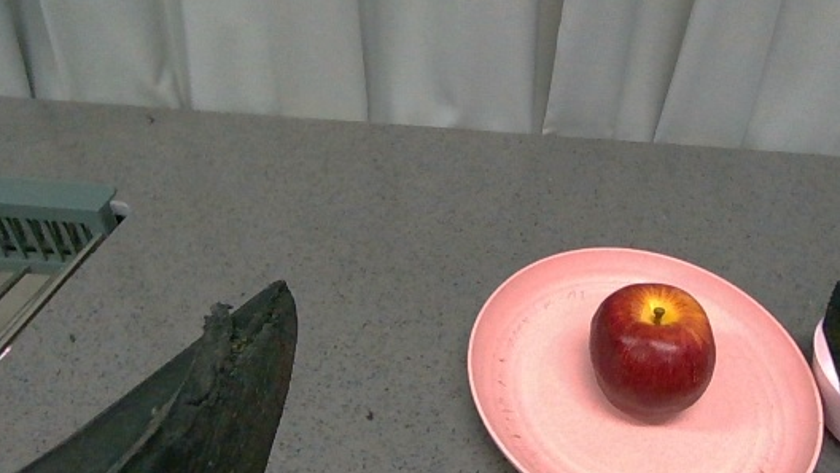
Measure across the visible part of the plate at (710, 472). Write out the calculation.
Actual size ≈ 22.1 cm
Edge pixels: (470, 335), (818, 451)
Size in pixels = √((818 - 470)² + (451 - 335)²) = 367 px
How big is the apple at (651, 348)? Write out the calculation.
Actual size ≈ 8.0 cm
Edge pixels: (631, 286), (673, 414)
Size in pixels = √((673 - 631)² + (414 - 286)²) = 135 px
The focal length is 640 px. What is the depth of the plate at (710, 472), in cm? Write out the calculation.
Distance from the camera = focal length × actual size / size in pixels = 640 × 22.1 / 367 = 38.5 cm
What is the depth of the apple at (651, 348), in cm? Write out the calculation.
Distance from the camera = focal length × actual size / size in pixels = 640 × 8.0 / 135 = 37.9 cm
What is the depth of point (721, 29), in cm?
63.6
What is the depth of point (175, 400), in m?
0.071
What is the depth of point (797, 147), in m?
0.721
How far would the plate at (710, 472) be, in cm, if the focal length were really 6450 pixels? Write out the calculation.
Distance from the camera = focal length × actual size / size in pixels = 6450 × 22.1 / 367 = 388.4 cm
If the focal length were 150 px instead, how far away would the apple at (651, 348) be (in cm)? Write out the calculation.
Distance from the camera = focal length × actual size / size in pixels = 150 × 8.0 / 135 = 8.9 cm
